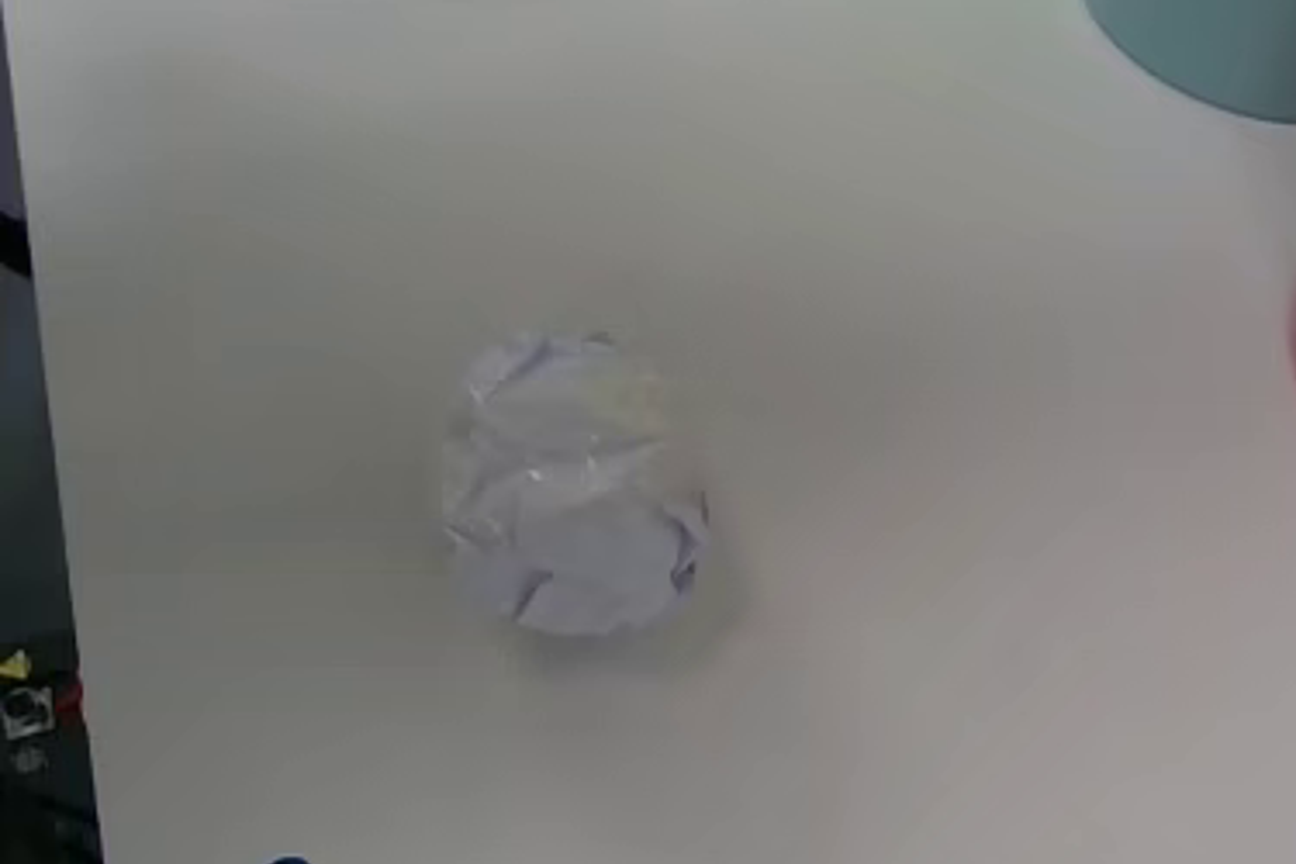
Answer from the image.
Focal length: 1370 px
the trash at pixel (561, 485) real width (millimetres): 61
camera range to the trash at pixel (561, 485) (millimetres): 323
